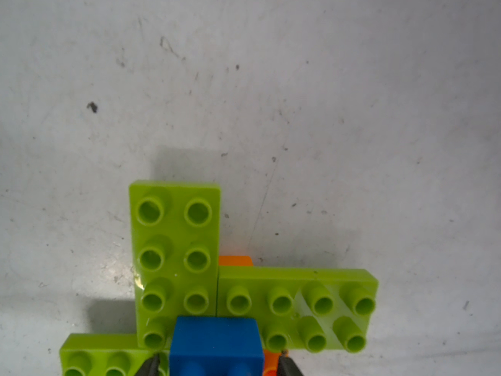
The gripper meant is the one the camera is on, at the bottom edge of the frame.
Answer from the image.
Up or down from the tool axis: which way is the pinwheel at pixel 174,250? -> Go up.
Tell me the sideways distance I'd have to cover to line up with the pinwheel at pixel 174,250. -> Close to 1.7 centimeters left.
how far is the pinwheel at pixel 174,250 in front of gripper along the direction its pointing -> 1.6 centimeters forward.
